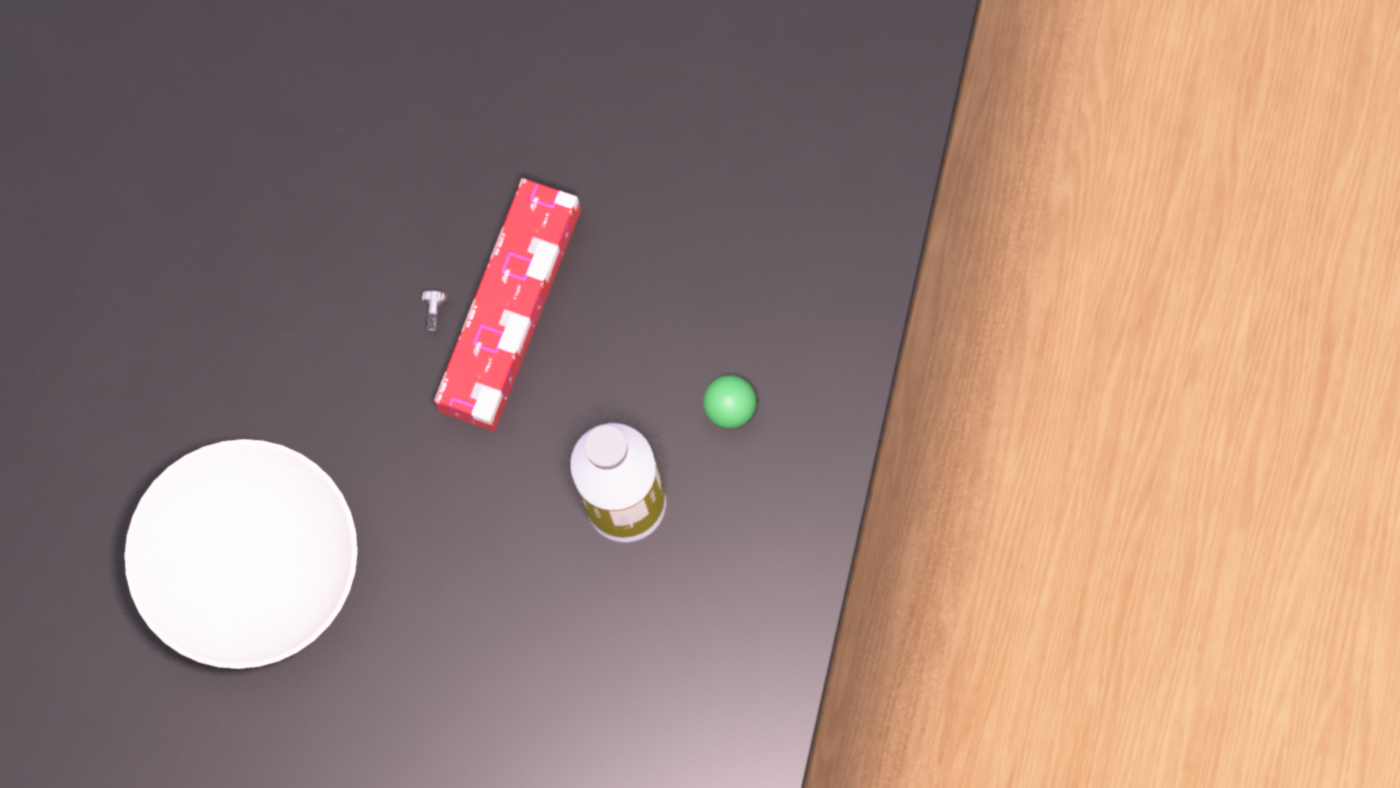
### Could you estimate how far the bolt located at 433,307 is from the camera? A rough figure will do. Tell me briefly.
The depth is 13ft.

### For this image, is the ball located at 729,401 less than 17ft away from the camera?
yes

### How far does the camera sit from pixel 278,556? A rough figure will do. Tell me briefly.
Estimated at 13ft.

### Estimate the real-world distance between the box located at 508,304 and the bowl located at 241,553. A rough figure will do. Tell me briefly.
I get 1ft.

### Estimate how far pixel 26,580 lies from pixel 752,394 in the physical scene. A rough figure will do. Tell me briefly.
2ft

